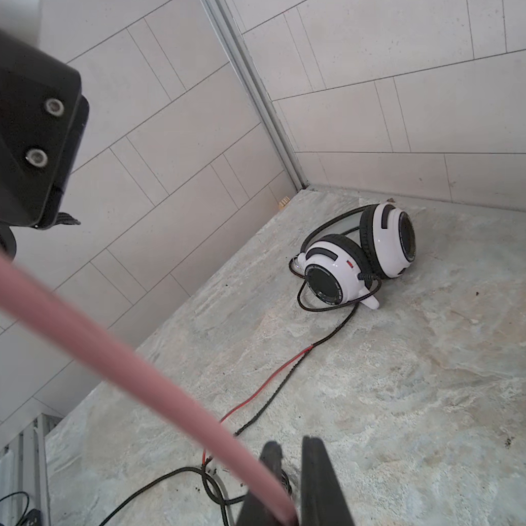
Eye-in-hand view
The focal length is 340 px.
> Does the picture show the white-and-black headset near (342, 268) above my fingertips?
Yes.
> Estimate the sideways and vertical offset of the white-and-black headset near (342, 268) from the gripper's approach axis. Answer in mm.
It's 70 mm to the right and 118 mm down in the gripper's frame.
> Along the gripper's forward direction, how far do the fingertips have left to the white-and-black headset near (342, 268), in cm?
About 33.5 cm along the axis.
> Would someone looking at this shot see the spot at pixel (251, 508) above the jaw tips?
No.
